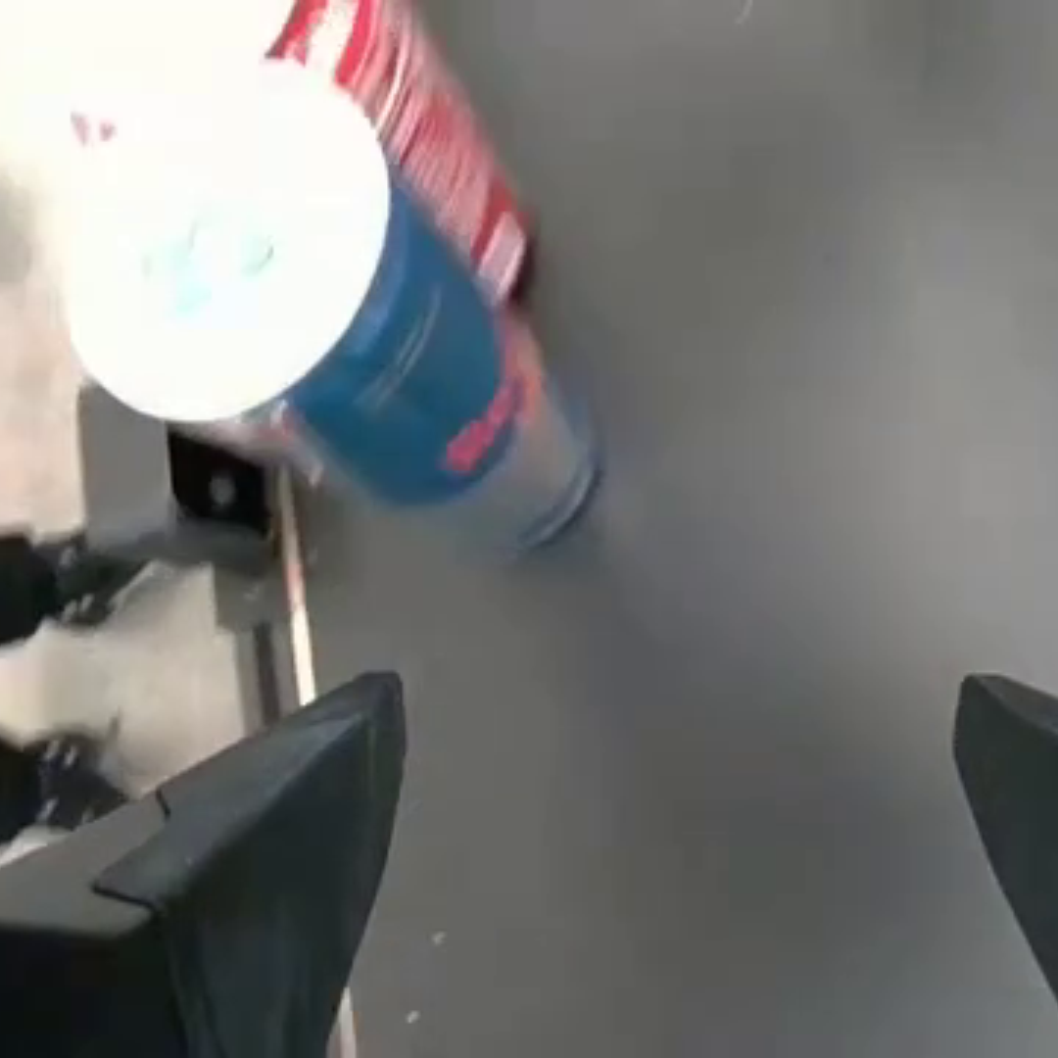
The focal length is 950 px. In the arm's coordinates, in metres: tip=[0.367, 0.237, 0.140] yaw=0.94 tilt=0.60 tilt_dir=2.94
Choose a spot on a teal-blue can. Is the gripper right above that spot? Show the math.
Teal-blue can: at (310, 295)
Going straight down, the gripper lands at: (782, 702)
Error right in the picture ≈ -0.052 m
Error up in the picture ≈ 0.055 m
Picture right, in the arm's axes = (cos(yaw), sin(yaw)) = (cos(0.94), sin(0.94)) = (0.590, 0.808)
Picture up, in the arm's axes = (-sin(yaw), cos(yaw)) = (-0.808, 0.590)
Move = error right × picture right + error up × picture up = -0.052 × (0.590, 0.808) + 0.055 × (-0.808, 0.590) = (-0.075, -0.010) m
New position = tip + move = (0.367, 0.237) + (-0.075, -0.010) = (0.292, 0.227) m
Distance to move = √((-0.075)² + (-0.010)²) = 0.076 m
Lined up (within 0.02 m)? 0.076 ≥ 0.02, so no
